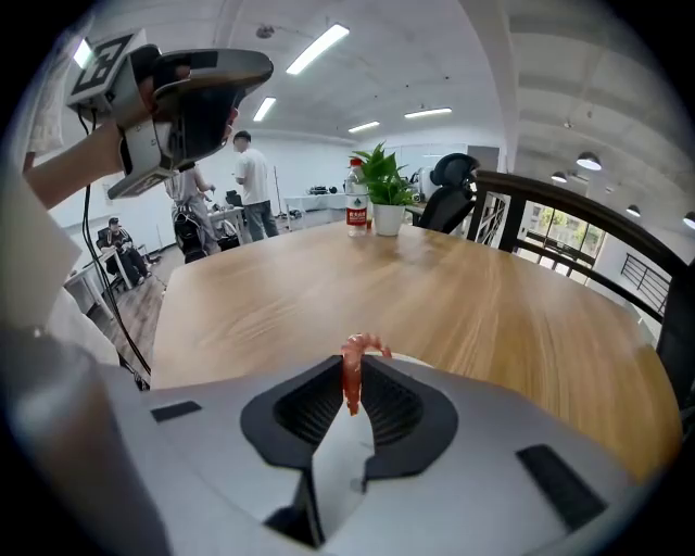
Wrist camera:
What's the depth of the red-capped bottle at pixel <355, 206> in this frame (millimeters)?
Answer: 465
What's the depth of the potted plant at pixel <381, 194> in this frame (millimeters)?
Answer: 459
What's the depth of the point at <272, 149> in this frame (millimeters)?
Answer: 4323
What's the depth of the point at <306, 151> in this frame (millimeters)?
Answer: 4961
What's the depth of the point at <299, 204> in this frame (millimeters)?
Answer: 3061
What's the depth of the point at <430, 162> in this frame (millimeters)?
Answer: 4143
